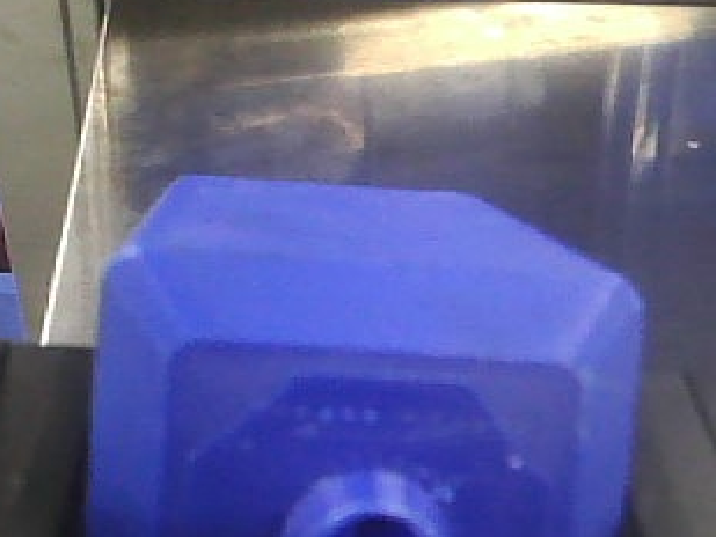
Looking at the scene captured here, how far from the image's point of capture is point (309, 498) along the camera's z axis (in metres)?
0.083

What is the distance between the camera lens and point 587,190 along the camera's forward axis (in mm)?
461

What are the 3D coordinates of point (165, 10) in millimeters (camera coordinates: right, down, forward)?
(-89, -119, 519)

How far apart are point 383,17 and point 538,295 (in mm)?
458

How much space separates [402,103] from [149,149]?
111 mm

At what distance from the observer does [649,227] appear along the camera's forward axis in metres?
0.450

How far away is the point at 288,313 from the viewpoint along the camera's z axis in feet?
0.276

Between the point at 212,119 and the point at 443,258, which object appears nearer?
the point at 443,258

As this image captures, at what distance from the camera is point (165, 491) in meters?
0.083

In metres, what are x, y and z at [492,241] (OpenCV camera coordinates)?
(0.012, -0.002, 0.105)

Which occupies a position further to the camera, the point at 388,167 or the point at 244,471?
the point at 388,167

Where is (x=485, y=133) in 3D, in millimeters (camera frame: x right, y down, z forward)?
(53, -57, 481)

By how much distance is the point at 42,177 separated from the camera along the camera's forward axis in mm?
608

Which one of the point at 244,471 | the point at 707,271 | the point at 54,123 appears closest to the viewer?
the point at 244,471

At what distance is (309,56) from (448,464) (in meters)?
0.436

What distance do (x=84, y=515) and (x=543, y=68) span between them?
0.454 m

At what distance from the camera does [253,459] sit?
0.083 meters

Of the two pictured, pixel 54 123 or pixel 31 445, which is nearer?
pixel 31 445

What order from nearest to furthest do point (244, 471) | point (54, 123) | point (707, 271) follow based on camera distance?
point (244, 471) → point (707, 271) → point (54, 123)

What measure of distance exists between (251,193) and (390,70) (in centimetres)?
39.2

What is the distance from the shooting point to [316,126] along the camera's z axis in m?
0.472

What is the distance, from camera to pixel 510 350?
8.3 centimetres

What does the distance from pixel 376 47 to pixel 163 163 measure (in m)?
0.123
